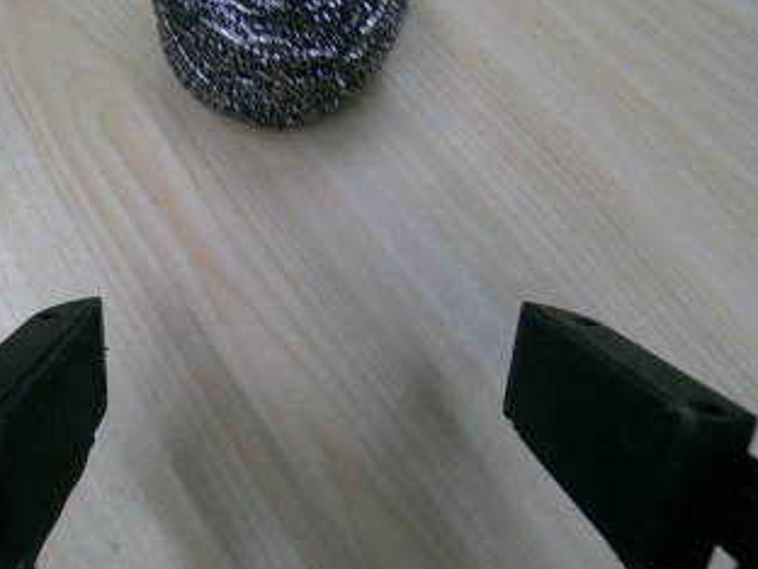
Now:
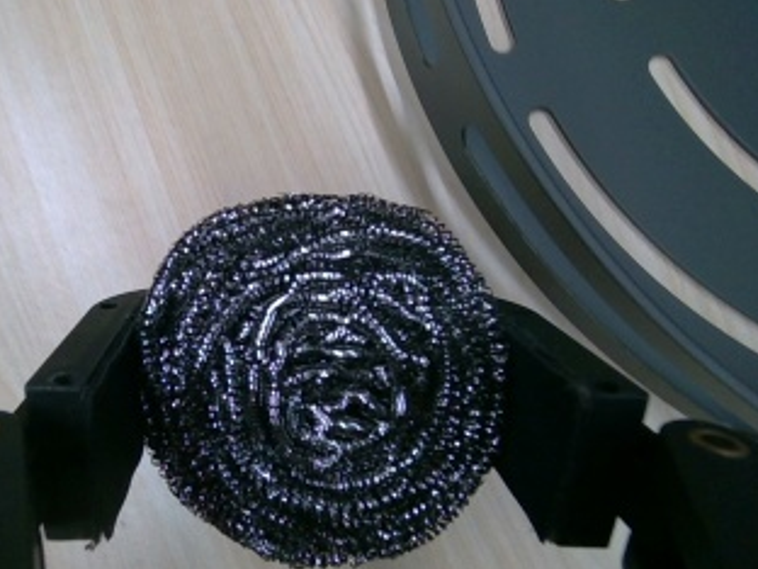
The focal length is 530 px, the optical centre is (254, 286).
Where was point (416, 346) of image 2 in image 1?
moved
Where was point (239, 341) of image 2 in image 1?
moved
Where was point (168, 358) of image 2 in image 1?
moved
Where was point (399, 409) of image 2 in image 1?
moved
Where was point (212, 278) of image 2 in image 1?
moved
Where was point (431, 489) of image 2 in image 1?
on the gripper
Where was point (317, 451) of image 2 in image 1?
moved
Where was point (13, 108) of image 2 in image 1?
out of view
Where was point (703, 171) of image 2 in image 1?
out of view
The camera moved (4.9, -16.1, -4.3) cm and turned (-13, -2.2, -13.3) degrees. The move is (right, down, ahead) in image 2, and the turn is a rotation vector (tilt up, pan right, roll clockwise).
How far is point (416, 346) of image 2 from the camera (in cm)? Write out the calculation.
Same point in image 1: it moved, so can't triangulate
Depth ≈ 6.5 cm
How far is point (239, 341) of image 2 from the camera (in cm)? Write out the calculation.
Same point in image 1: it moved, so can't triangulate
Depth ≈ 6.6 cm
